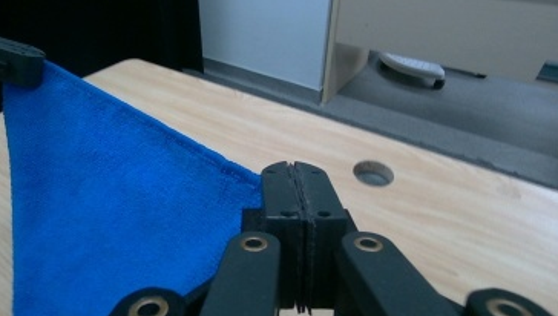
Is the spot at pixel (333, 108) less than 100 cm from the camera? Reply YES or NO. NO
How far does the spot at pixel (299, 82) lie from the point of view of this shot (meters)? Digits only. 1.735
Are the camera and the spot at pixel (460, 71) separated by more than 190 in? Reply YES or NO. NO
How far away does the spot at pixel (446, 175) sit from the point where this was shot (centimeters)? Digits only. 42.4
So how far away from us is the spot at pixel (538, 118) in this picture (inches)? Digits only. 64.7
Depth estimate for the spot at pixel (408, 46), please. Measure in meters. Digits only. 1.396
